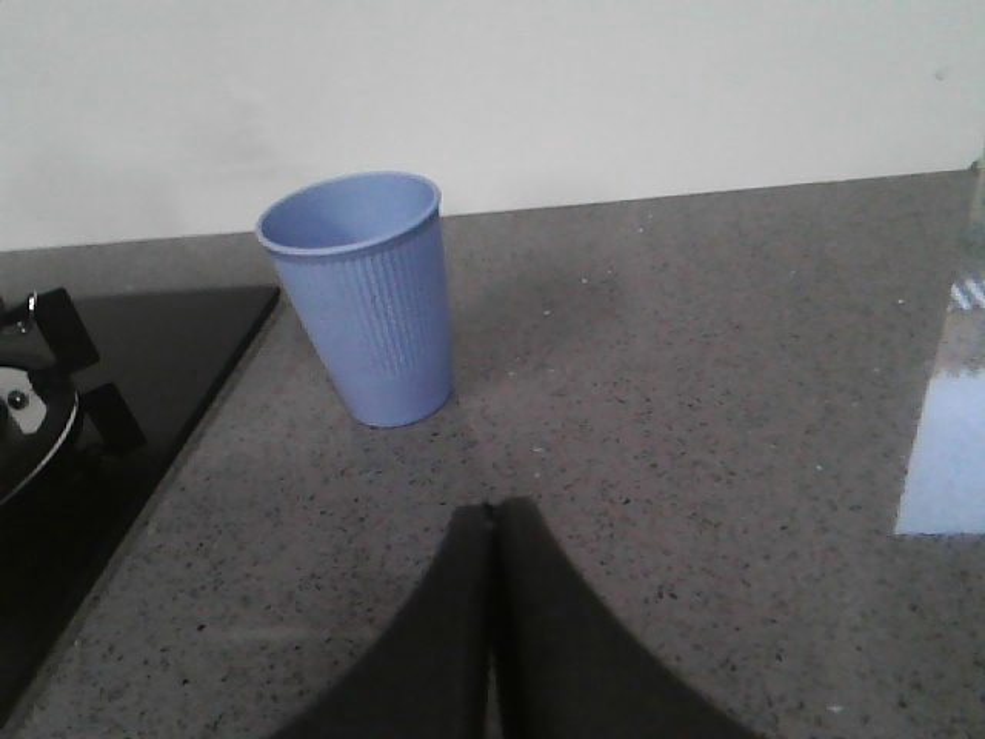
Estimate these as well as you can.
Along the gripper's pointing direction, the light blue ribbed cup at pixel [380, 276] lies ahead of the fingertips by 204 mm.
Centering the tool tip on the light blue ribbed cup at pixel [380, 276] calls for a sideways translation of 46 mm to the left.
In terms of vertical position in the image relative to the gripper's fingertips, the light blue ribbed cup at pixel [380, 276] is further up.
